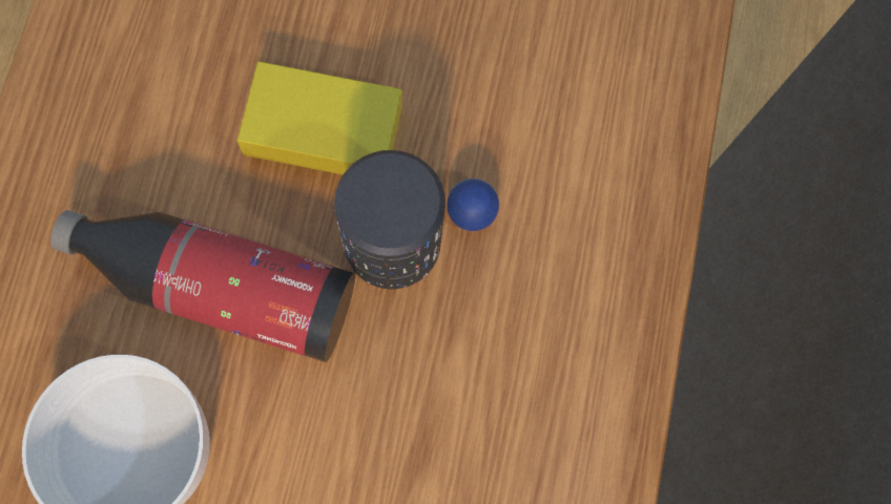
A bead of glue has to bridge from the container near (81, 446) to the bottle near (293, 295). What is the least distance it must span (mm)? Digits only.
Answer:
38
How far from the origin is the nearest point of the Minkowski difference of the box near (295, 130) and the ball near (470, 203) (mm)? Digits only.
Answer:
51
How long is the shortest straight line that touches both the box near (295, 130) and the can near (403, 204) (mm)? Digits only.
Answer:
12
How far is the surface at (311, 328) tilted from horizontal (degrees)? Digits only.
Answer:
32
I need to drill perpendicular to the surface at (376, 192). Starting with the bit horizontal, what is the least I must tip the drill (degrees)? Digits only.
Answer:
90
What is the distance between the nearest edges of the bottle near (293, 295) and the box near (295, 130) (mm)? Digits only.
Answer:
71
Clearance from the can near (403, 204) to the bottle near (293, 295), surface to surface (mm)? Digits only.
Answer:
5
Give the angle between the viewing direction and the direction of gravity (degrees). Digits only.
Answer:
15
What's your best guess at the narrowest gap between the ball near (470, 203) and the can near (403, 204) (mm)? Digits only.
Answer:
9
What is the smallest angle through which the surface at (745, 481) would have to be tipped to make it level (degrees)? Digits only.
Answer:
90
